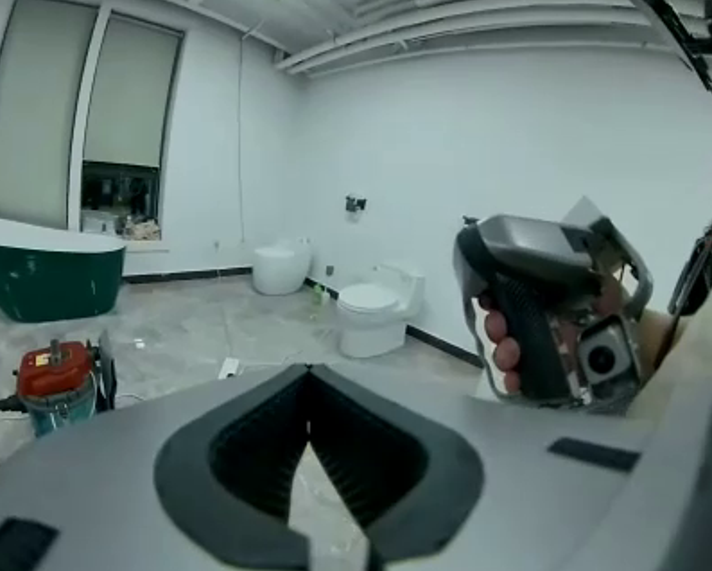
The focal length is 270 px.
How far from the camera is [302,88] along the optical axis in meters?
2.715

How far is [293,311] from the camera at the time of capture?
244.1 centimetres

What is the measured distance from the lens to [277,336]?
78.07 inches

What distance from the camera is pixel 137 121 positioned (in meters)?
1.667

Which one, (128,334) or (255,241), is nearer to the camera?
(128,334)

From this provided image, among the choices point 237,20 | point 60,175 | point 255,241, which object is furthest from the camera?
point 255,241

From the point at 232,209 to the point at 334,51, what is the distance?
1971 mm

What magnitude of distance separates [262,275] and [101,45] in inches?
106.25

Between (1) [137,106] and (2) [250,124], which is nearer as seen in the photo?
(1) [137,106]

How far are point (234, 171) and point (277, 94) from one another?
1072 mm

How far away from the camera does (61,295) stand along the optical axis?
3.858 feet

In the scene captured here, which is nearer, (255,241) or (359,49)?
(359,49)

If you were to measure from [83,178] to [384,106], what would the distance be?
2.858 meters

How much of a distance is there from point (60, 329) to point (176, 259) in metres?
1.321

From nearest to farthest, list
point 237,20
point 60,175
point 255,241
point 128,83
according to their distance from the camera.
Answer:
point 60,175
point 128,83
point 237,20
point 255,241

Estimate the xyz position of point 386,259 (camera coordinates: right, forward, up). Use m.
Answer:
(0.276, 2.458, 0.229)

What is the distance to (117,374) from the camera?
1.123m

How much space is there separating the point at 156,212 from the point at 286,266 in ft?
4.663

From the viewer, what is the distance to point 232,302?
229.7 centimetres

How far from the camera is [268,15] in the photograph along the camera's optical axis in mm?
1767

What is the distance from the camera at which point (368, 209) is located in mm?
2493

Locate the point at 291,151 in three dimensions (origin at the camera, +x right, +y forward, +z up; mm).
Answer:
(-743, 2938, 1606)

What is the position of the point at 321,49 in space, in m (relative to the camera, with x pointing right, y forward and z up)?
(-0.233, 1.992, 2.234)
